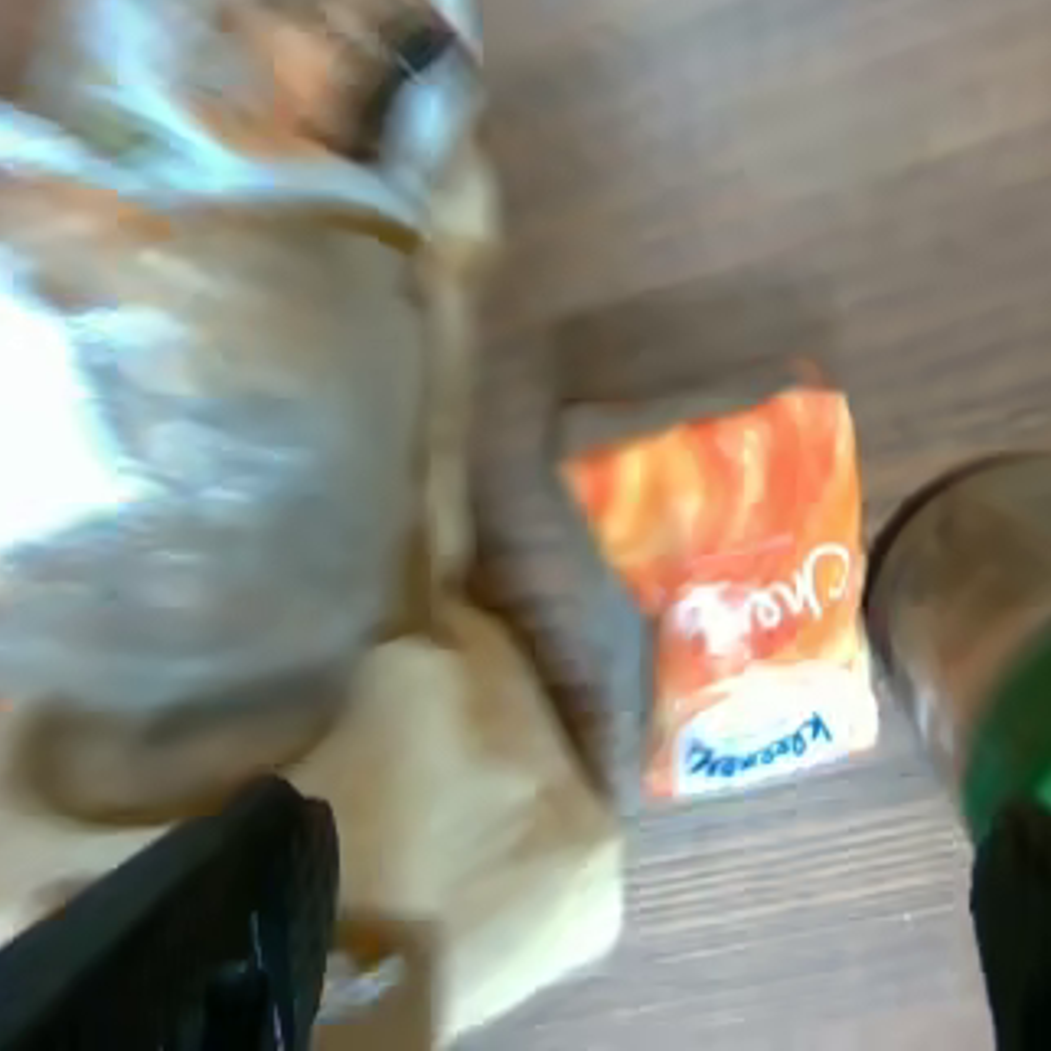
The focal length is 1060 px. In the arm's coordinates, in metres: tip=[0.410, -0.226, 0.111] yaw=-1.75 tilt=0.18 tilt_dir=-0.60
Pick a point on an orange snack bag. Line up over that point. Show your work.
Orange snack bag: pixel (716, 497)
Spot straight below the gripper: (599, 510)
Offset right in the image ≈ 0.021 m
Offset up in the image ≈ 0.003 m
Image right, in the arm's axes = (cos(yaw), sin(yaw)) = (cos(-1.75), sin(-1.75)) = (-0.178, -0.984)
Image up, in the arm's axes = (-sin(yaw), cos(yaw)) = (0.984, -0.178)
Move = offset right * image right + offset up * image up = 0.021 * (-0.178, -0.984) + 0.003 * (0.984, -0.178) = (-0.001, -0.021) m
Goal = tip + move = (0.410, -0.226) + (-0.001, -0.021) = (0.409, -0.247) m
Distance to move = sqrt((-0.001)^2 + (-0.021)^2) = 0.021 m
Lined up to begin with (within 0.02 m)? 0.021 >= 0.02, so no
